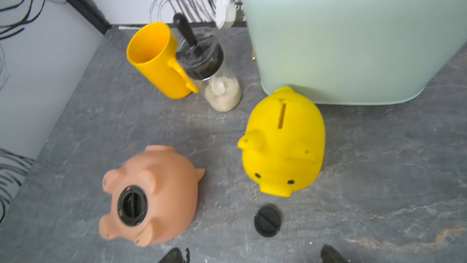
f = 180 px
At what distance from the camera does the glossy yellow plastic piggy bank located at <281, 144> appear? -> 17.8 centimetres
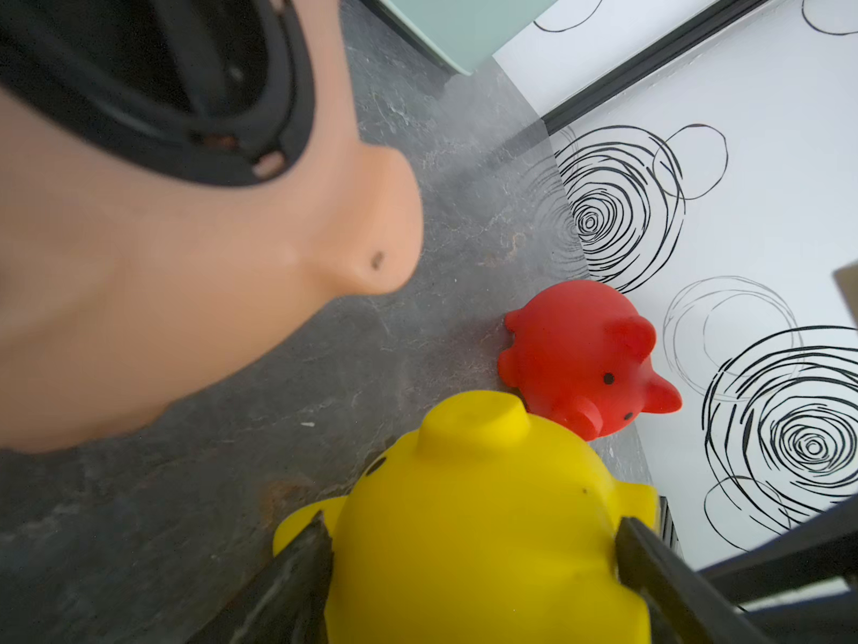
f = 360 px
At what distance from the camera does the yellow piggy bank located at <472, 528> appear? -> 8.3 centimetres
